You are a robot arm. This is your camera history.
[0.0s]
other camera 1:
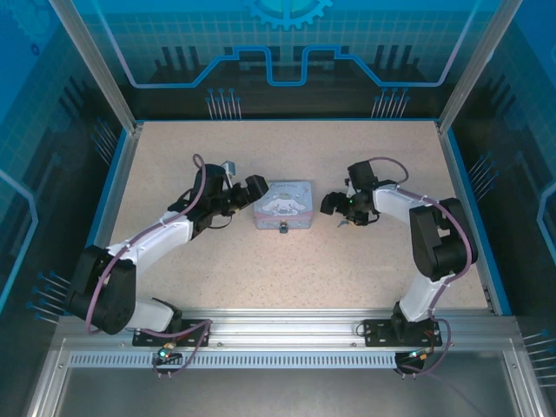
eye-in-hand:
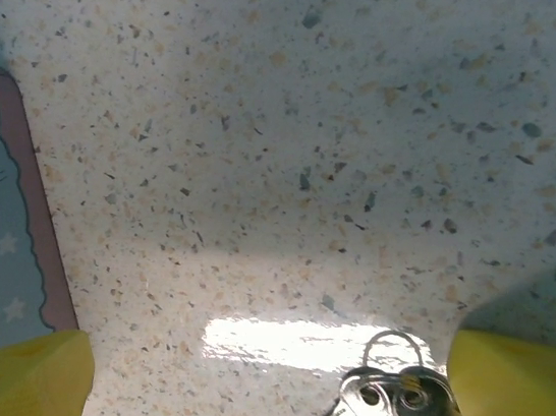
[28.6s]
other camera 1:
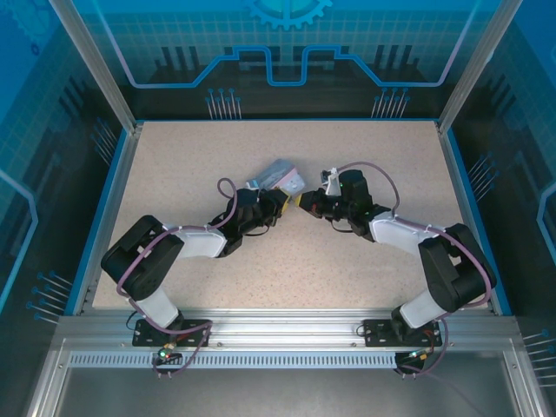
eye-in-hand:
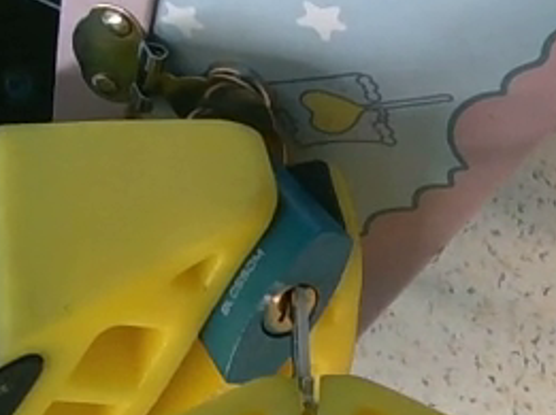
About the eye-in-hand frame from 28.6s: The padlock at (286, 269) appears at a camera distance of 4 inches.
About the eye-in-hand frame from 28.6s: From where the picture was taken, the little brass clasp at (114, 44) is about 5 inches away.
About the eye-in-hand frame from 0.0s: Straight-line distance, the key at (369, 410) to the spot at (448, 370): 1 inch.
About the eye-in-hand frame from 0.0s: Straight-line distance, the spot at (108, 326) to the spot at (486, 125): 5 inches.
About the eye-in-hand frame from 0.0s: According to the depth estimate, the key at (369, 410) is 4 inches from the camera.
